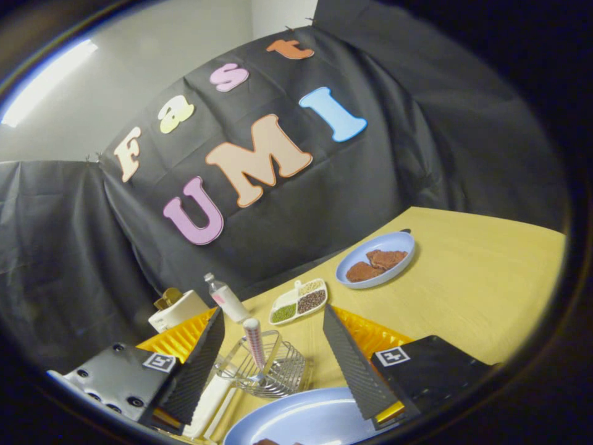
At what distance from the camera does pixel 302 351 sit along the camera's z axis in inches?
11.09

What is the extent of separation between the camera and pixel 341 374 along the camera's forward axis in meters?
0.19

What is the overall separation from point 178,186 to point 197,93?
0.60 meters

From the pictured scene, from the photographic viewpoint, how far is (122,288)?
2.089ft

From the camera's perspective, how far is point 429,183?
2.192ft

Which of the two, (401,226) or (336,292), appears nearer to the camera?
(336,292)

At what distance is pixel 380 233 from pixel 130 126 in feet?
5.05

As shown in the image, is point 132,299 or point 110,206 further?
point 110,206

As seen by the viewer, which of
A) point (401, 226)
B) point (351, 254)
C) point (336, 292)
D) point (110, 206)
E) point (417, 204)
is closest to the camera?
point (336, 292)

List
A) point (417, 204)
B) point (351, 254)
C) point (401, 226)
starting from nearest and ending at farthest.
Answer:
1. point (351, 254)
2. point (401, 226)
3. point (417, 204)

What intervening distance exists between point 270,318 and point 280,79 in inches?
42.08

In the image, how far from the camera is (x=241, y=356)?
12.81 inches

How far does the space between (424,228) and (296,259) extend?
53.3 cm

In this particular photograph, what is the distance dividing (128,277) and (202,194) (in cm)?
61.9

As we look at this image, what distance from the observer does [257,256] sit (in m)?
0.86

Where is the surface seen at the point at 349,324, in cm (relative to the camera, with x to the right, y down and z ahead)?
(3.6, 7.5, 11.2)

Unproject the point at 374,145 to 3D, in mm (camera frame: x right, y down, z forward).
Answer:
(309, -342, 695)

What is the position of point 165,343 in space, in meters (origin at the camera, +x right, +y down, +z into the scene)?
(-0.070, 0.076, 0.073)

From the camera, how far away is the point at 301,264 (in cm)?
85.1

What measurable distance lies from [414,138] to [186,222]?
1095 millimetres

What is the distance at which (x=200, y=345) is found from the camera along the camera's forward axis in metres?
0.08

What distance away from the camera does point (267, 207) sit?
2.681 ft

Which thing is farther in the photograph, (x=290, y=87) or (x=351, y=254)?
(x=290, y=87)
